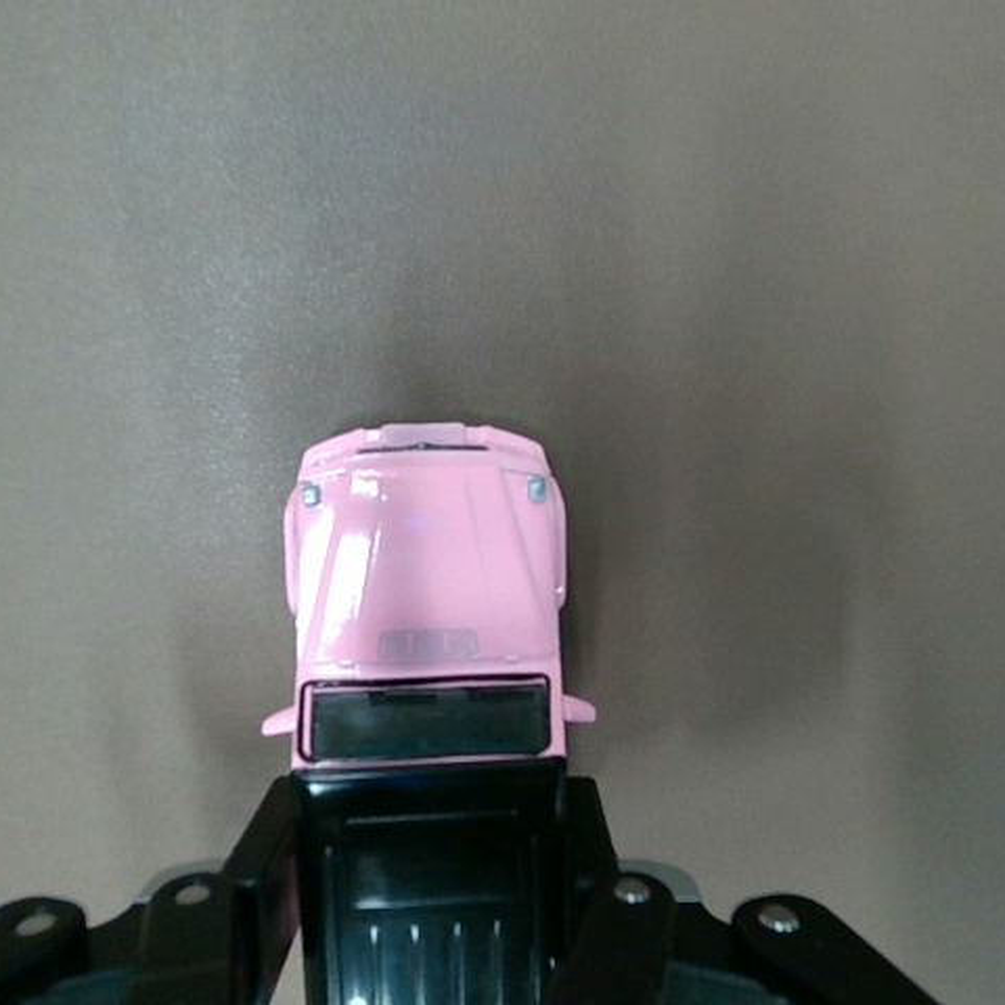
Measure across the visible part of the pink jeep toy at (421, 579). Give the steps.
Real size ≈ 5.7 cm
Opposite edges: (414, 426), (430, 763)
Size in the image = sqrt((430 - 414)^2 + (763 - 426)^2) = 337 px
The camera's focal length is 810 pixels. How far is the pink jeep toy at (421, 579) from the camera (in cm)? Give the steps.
Distance from the camera = focal length * real size / size in the image = 810 * 5.7 / 337 = 13.7 cm
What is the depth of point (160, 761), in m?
0.169
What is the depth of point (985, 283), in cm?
16.2
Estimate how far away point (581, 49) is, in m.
0.152
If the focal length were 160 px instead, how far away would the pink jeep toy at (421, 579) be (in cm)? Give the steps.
Distance from the camera = focal length * real size / size in the image = 160 * 5.7 / 337 = 2.7 cm
